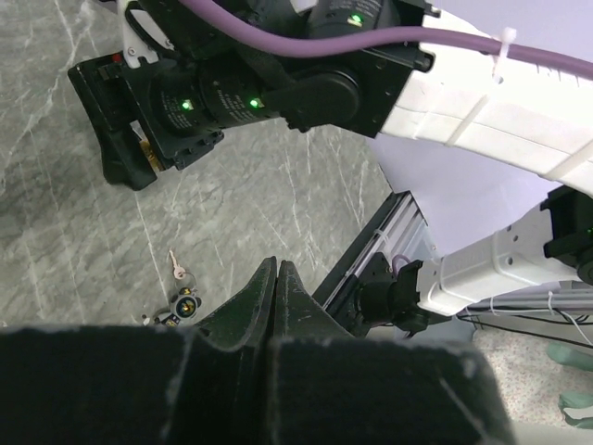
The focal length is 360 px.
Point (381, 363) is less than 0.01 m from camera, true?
No.

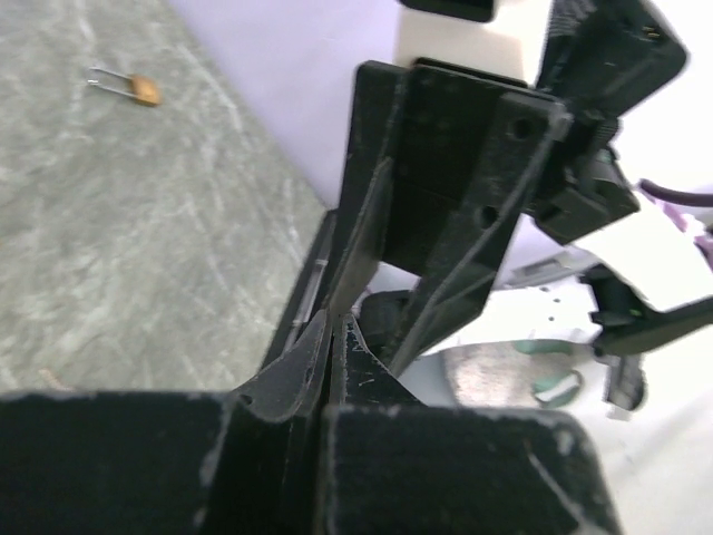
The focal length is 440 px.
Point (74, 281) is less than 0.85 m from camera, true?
Yes.

